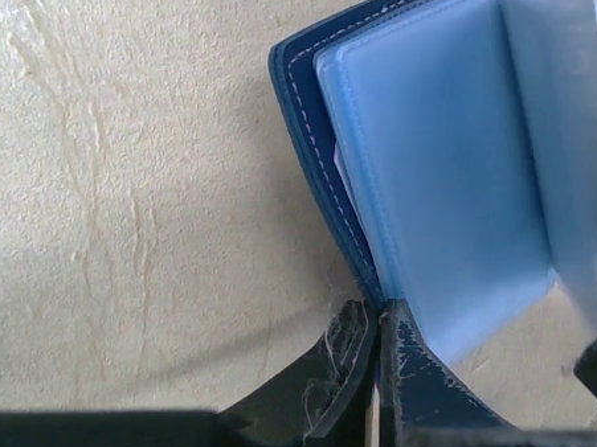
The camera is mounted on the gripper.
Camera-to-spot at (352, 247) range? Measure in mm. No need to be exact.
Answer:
136 millimetres.
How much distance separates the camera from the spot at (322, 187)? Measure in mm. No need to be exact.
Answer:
131 millimetres.
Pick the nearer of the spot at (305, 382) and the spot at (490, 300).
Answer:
The spot at (305, 382).
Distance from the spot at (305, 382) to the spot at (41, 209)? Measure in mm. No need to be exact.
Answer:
83 millimetres.
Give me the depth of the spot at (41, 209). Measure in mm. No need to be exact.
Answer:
142 millimetres.
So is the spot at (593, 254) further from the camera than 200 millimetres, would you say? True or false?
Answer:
False.
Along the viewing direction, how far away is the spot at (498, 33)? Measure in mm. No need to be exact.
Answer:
142 millimetres.
